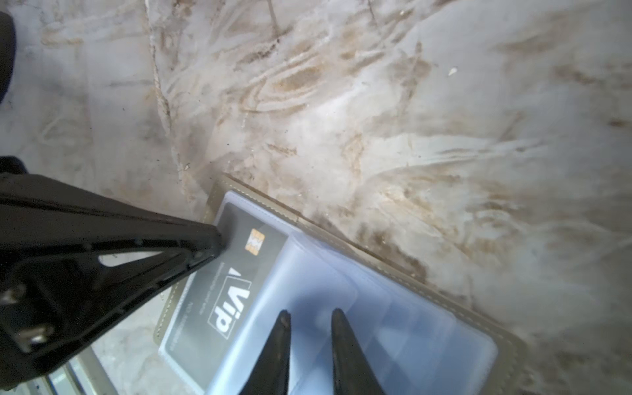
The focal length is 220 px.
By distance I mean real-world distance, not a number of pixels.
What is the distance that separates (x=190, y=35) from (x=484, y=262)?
0.208 m

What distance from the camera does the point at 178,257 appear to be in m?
0.108

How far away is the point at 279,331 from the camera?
0.079 m

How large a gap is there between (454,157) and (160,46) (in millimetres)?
203

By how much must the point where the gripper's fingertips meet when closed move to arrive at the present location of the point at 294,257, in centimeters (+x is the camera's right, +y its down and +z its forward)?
(-0.8, -2.1, 1.8)

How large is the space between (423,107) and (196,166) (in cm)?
13.3

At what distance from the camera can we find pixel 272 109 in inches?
4.93

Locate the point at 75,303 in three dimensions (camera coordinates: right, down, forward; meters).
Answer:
(-0.100, 0.043, 0.094)

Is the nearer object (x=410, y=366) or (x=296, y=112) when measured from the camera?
(x=410, y=366)

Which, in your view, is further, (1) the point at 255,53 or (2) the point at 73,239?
(1) the point at 255,53

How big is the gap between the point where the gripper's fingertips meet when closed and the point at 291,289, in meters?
0.020

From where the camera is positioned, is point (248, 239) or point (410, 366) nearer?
point (410, 366)

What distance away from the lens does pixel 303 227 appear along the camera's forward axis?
0.375 feet

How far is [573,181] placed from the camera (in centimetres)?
8.0

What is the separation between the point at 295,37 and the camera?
0.403ft

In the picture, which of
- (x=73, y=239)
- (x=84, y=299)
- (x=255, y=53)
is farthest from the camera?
(x=255, y=53)

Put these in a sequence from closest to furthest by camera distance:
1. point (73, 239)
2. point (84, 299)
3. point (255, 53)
point (73, 239) → point (84, 299) → point (255, 53)

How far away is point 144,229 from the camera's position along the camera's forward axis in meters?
0.094

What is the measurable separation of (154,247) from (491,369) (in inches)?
5.66

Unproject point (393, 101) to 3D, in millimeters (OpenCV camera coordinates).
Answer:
(38, -41, 103)

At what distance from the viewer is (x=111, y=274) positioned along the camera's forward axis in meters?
0.112

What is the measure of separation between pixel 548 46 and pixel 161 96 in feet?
0.693

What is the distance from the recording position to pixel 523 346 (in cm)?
8.2

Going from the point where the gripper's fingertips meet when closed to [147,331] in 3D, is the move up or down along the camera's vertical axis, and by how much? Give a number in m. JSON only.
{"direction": "down", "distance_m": 0.035}

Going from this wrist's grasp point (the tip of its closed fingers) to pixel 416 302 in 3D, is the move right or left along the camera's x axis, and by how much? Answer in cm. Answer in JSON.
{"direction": "right", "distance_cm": 4.6}

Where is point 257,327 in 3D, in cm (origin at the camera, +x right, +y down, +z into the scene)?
(-2.9, 6.5, 11.6)

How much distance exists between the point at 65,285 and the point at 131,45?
0.562 ft
